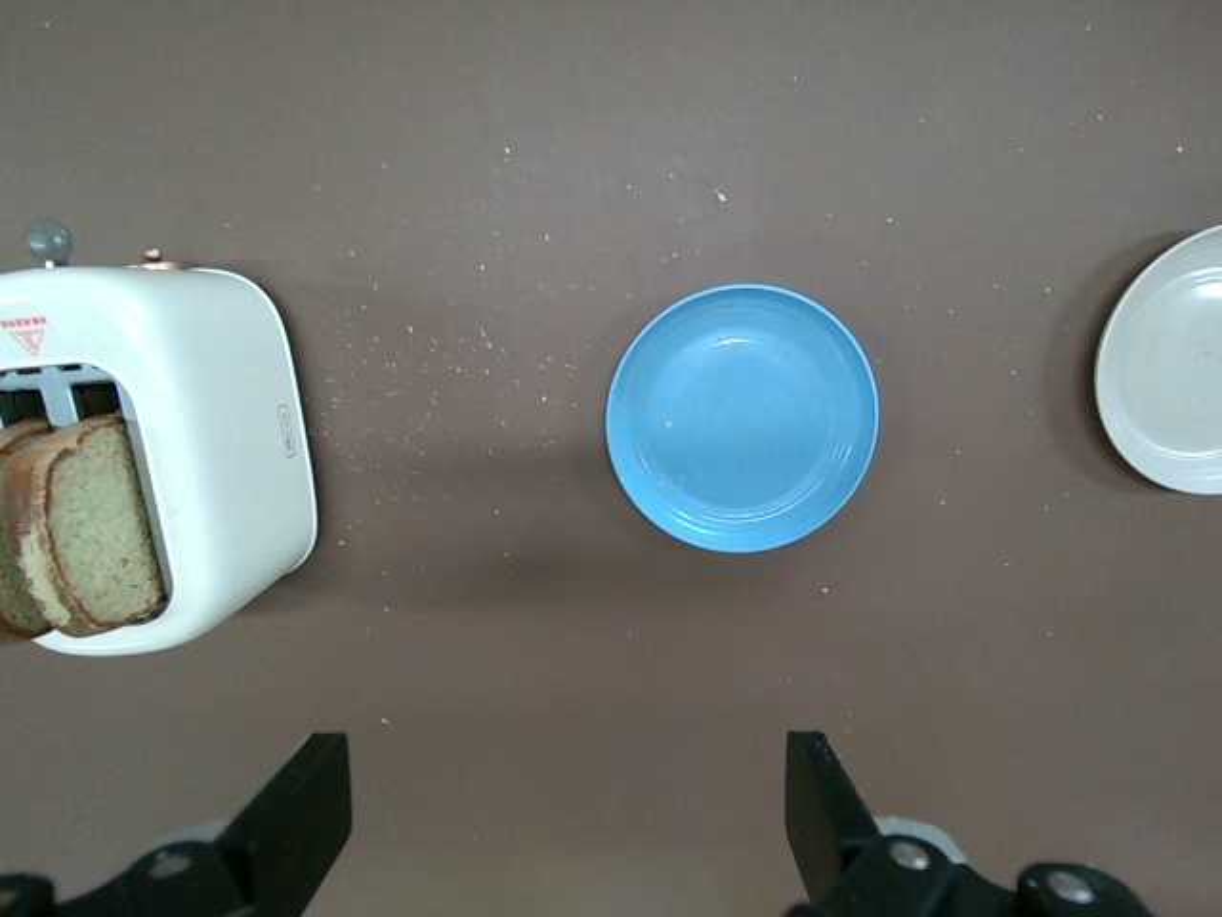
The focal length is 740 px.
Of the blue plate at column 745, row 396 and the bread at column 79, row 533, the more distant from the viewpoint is the blue plate.
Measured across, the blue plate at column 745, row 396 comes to 19.6 cm.
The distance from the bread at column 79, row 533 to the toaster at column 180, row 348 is 11.2 cm.
